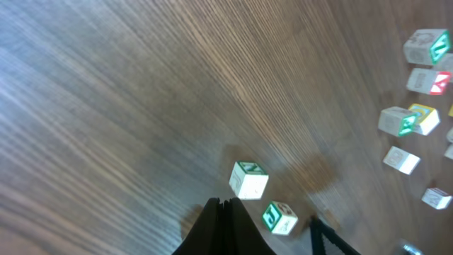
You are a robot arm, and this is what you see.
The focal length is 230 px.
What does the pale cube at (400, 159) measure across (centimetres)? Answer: My estimate is 2.9 cm.
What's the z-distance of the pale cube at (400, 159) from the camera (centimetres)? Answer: That's 34.6 cm.
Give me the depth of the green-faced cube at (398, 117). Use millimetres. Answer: Around 298 mm.
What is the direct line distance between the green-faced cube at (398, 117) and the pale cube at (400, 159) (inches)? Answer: Roughly 3.4 in.
